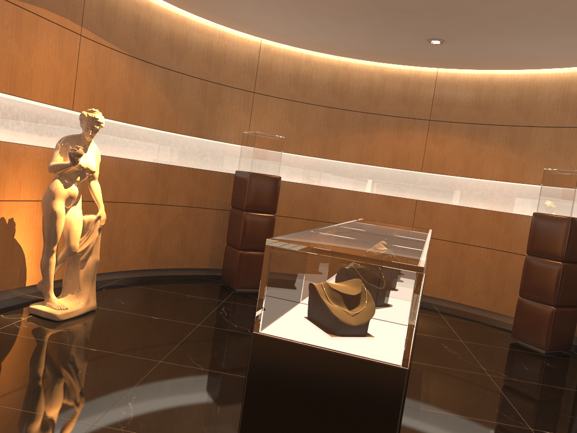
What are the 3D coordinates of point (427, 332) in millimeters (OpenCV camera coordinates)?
(1558, 1300, 5581)

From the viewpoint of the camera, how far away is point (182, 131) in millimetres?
6381

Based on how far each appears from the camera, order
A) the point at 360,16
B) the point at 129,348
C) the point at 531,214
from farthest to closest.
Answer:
the point at 531,214 > the point at 360,16 > the point at 129,348

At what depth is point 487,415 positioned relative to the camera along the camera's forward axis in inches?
141

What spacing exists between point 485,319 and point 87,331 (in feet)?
16.4

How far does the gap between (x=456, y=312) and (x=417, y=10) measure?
4.00m

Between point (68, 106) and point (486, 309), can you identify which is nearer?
point (68, 106)

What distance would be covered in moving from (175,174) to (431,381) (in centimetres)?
397

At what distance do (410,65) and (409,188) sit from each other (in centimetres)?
174

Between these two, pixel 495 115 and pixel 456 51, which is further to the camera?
pixel 495 115

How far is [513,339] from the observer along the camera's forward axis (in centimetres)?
582

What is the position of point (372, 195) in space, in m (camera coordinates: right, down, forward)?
(1.24, -0.30, 7.37)

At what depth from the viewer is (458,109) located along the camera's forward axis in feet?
23.0

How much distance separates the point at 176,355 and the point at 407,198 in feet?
14.7

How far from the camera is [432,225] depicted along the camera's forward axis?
23.5 ft

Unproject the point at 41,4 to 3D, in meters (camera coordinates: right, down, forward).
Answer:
(-2.20, -1.89, 4.46)

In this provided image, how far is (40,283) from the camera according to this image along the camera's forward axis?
14.6 feet

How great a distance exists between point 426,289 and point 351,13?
3946 mm

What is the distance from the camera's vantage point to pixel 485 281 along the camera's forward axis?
680 centimetres

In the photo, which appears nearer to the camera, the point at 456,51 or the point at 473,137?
the point at 456,51

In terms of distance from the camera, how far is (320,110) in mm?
7255

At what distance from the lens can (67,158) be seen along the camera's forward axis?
426 cm

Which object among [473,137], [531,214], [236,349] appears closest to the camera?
[236,349]
